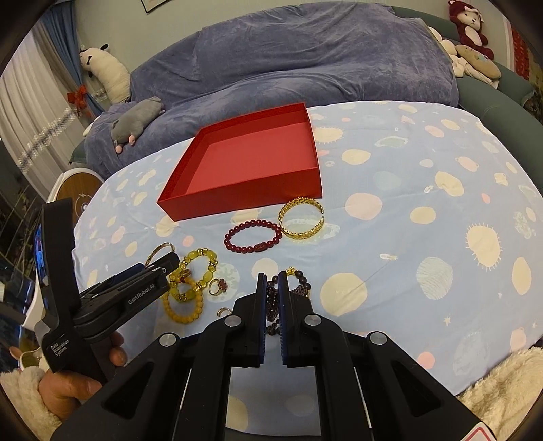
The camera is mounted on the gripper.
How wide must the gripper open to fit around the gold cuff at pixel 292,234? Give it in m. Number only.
0.059
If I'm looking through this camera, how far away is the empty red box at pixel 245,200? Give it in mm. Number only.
278
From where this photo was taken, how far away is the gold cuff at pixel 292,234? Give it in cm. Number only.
23.9
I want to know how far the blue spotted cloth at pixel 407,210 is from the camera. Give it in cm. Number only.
22.0
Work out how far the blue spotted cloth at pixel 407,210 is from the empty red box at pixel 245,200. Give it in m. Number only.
0.210
